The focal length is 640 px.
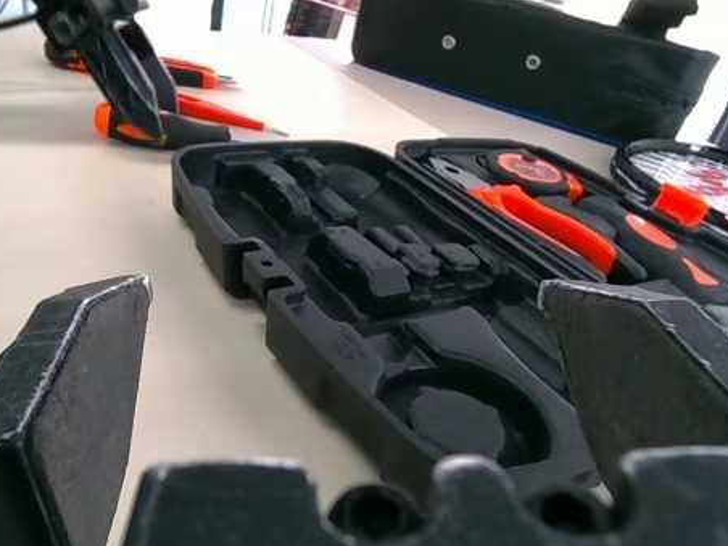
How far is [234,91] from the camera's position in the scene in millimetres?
544

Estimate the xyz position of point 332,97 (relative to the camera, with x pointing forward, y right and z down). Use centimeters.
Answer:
(58.5, -2.9, -16.2)

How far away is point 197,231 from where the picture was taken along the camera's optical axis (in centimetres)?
28.6

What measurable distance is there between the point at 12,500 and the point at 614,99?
621 mm

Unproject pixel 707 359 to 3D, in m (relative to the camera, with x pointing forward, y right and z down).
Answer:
(0.070, 0.036, 0.009)

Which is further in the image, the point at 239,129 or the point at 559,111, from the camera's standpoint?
the point at 559,111

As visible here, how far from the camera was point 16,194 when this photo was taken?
307 mm

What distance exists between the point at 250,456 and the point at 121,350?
12.5cm

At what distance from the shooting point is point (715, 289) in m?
0.315

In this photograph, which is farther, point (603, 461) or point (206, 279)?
point (206, 279)

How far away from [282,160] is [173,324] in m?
0.144

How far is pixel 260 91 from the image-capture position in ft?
1.839

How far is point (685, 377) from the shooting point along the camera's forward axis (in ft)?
0.234

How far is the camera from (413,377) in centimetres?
22.9

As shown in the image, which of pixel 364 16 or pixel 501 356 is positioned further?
pixel 364 16

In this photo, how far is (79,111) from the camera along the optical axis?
0.414 meters

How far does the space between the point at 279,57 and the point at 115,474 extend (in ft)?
2.174

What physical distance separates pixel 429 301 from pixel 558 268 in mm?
59

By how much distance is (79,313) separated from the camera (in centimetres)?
7.3

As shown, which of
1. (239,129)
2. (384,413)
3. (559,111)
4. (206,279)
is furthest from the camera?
(559,111)

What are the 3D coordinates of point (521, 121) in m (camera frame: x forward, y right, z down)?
(0.613, 0.146, -0.143)

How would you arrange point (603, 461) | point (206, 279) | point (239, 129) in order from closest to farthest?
1. point (603, 461)
2. point (206, 279)
3. point (239, 129)

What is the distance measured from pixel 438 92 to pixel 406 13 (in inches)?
3.32
